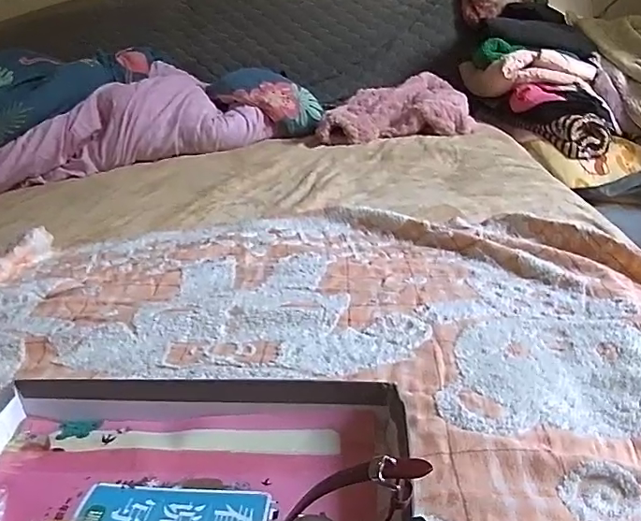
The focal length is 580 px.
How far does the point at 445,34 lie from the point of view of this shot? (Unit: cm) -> around 194.7 cm
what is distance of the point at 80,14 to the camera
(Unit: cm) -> around 199.9 cm
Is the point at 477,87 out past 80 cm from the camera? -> yes
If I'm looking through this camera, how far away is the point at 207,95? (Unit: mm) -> around 1578 mm
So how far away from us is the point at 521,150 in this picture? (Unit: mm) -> around 1292 mm
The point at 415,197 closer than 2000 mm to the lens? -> yes
